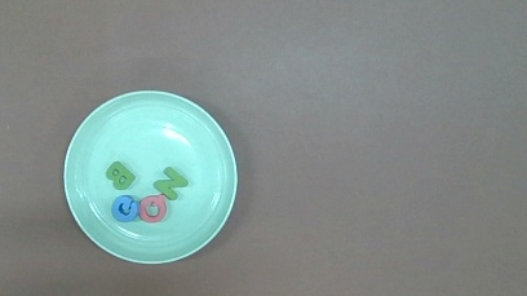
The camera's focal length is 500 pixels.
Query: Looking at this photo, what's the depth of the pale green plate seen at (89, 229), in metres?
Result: 0.585 m.
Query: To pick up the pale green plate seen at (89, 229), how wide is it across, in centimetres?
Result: 20.0 cm.
